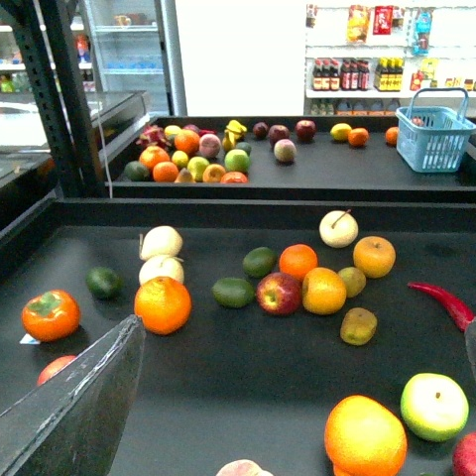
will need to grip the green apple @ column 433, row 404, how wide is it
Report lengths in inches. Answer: Roughly 3.3 in.
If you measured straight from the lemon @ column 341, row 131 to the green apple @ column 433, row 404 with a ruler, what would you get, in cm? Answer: 151.7 cm
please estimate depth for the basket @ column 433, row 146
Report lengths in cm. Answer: Around 142.2 cm.
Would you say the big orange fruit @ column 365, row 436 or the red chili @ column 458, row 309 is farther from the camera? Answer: The red chili is further.
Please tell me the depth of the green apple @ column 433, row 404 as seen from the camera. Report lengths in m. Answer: The camera is 0.514 m from the green apple @ column 433, row 404.
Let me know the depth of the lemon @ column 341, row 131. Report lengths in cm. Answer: Approximately 183.7 cm.
